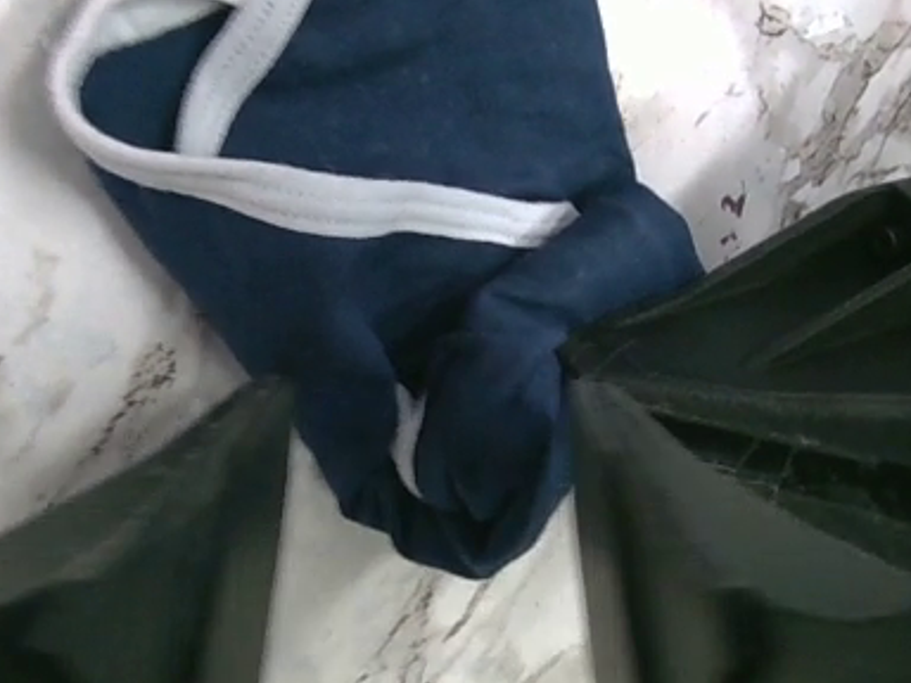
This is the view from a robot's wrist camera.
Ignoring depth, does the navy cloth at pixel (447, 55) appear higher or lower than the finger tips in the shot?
higher

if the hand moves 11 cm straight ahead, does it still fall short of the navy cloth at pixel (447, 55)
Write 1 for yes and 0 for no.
0

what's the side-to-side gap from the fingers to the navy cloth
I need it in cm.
right 0.2

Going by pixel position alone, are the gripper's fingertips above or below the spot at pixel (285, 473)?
above

